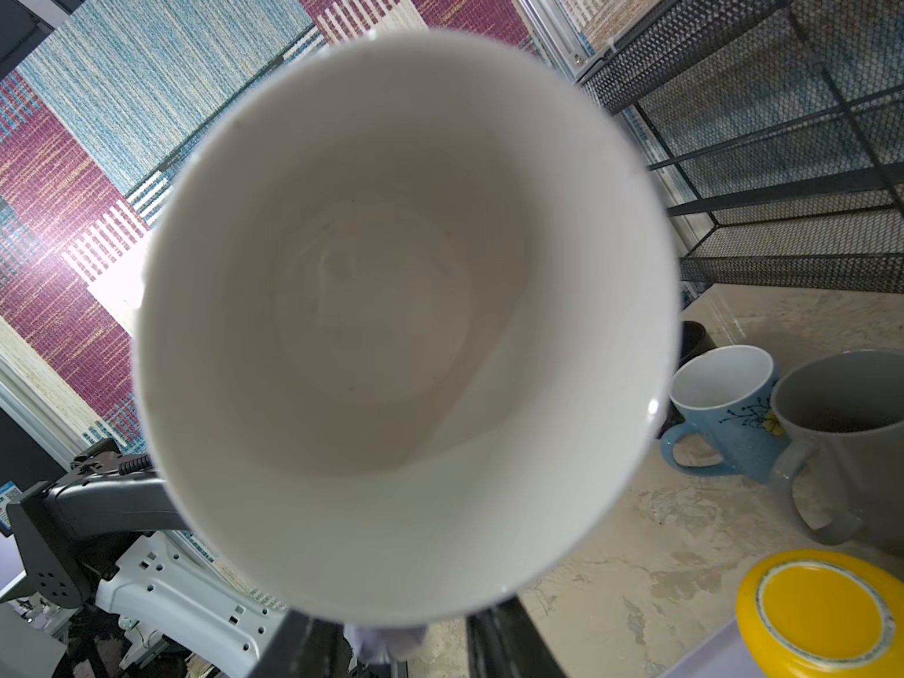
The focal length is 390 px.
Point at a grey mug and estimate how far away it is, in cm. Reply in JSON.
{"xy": [865, 408], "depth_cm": 28.5}
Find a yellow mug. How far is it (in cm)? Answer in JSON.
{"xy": [838, 632], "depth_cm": 19.3}
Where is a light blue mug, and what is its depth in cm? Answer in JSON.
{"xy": [722, 384], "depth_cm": 38.7}
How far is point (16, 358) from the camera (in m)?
0.64
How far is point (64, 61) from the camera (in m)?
0.58
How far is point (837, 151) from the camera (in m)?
0.43
